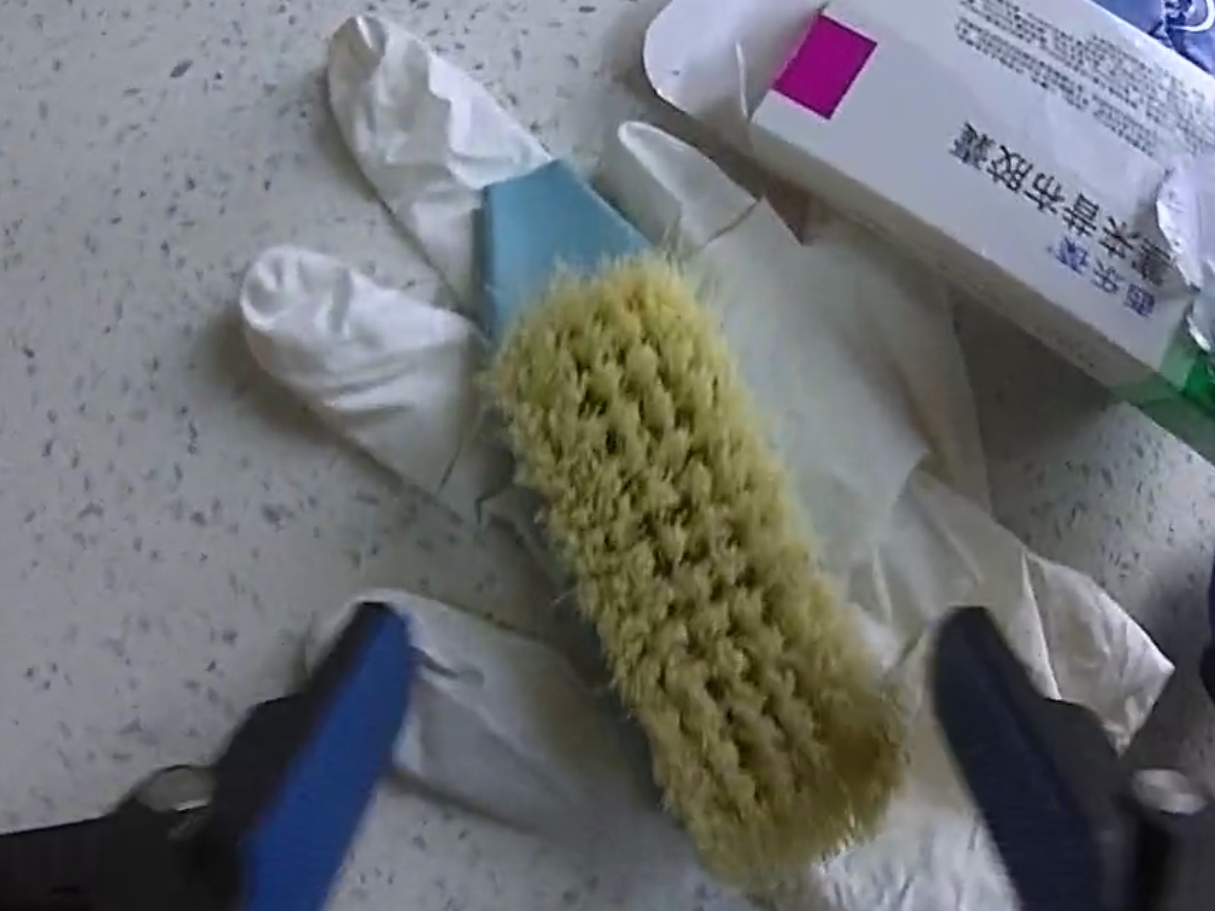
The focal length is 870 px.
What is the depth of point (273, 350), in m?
0.126
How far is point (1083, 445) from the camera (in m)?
0.156
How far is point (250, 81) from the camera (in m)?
0.141
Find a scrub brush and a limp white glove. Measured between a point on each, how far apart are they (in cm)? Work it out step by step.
Scrub brush: at (742, 670), depth: about 10.7 cm
Limp white glove: at (846, 348), depth: about 14.3 cm
Difference across the image: about 4.7 cm
Depth difference = 14.3 - 10.7 = 3.6 cm
Total distance = sqrt(difference across the image^2 + depth difference^2) = sqrt(4.7^2 + 3.6^2) = 5.9 cm
